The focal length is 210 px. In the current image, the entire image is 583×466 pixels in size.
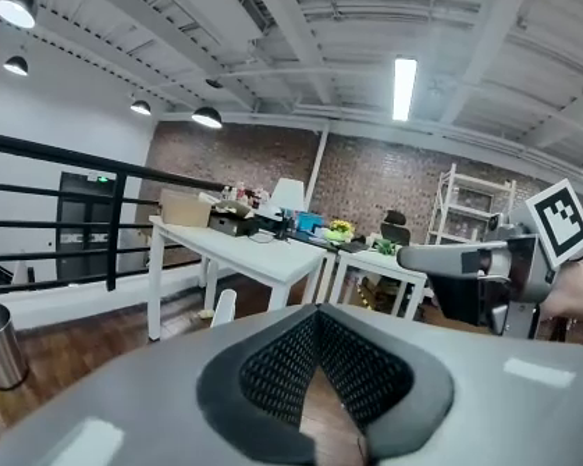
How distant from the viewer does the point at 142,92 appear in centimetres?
465.9

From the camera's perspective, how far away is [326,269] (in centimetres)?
144.9

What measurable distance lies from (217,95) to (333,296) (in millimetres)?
5452

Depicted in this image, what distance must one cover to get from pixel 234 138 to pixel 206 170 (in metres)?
1.089

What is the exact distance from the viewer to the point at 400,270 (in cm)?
120.1

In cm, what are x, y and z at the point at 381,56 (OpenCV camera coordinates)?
(110.4, -220.5, 193.2)

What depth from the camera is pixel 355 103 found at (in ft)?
11.183

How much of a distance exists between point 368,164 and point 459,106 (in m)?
1.792

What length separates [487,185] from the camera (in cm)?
219.4

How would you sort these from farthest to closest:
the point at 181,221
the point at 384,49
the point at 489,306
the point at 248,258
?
1. the point at 384,49
2. the point at 181,221
3. the point at 248,258
4. the point at 489,306

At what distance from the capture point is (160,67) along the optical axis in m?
3.392

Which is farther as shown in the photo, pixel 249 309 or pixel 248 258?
pixel 249 309

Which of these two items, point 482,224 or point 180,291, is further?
point 482,224

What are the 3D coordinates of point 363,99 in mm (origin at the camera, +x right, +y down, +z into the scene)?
(1274, -2389, 3162)

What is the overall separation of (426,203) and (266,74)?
3428mm

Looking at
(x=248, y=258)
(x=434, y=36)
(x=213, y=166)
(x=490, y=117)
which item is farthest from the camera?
(x=213, y=166)

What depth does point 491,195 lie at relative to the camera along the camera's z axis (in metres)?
2.552

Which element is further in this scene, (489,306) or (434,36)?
(434,36)

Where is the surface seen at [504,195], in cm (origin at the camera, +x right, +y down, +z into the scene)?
(348.4, -50.9, 242.9)

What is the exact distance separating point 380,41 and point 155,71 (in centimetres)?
483.5

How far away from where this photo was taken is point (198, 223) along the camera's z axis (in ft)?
3.497

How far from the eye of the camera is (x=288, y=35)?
168.7 centimetres

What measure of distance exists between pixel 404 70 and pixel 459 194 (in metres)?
2.394
